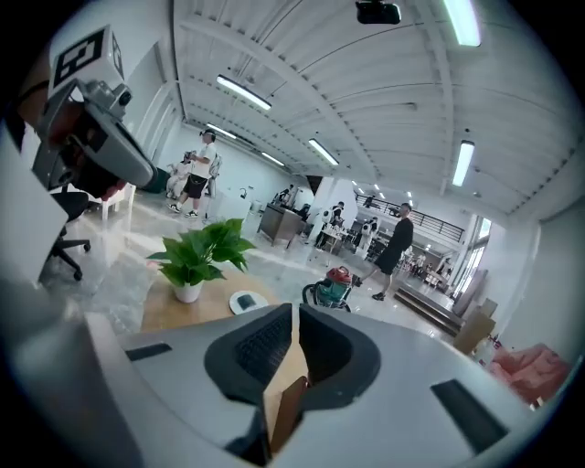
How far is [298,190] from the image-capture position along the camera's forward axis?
5.584 meters

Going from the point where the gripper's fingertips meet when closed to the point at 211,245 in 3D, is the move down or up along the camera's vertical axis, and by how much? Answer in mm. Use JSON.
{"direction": "up", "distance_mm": 26}

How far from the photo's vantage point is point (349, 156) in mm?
3459

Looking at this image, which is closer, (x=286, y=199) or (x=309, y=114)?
(x=309, y=114)

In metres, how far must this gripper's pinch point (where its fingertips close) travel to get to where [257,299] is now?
0.480

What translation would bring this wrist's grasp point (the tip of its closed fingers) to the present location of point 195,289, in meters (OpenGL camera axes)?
(-0.300, -0.115, -0.250)

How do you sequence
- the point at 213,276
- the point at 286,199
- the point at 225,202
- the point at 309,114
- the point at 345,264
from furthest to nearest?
the point at 286,199, the point at 345,264, the point at 225,202, the point at 309,114, the point at 213,276

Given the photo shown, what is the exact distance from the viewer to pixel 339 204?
13.764 ft

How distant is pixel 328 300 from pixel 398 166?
3.496 meters

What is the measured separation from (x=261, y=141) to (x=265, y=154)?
21.27 inches

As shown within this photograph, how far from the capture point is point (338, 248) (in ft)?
14.455

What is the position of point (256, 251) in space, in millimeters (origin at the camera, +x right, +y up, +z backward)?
(-617, -272, -2174)

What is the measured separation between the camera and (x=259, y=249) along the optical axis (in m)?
2.286

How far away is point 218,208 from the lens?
3.112 meters

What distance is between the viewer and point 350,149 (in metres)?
3.110

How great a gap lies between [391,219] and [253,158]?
590.5 centimetres

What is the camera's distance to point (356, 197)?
18.487 ft

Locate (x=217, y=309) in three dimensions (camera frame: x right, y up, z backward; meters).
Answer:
(-0.264, -0.253, -0.400)

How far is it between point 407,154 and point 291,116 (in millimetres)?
2740

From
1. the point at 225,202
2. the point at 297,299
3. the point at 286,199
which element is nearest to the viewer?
the point at 297,299

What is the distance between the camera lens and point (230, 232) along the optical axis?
36.3 centimetres

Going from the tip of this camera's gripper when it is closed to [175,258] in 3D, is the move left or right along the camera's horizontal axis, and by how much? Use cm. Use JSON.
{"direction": "left", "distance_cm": 29.1}

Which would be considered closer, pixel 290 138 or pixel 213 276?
pixel 213 276

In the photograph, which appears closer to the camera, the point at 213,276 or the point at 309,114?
the point at 213,276

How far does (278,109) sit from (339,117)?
4.786ft

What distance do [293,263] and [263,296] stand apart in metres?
1.791

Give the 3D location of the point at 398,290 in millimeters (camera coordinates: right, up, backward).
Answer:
(2559, -1367, -2808)
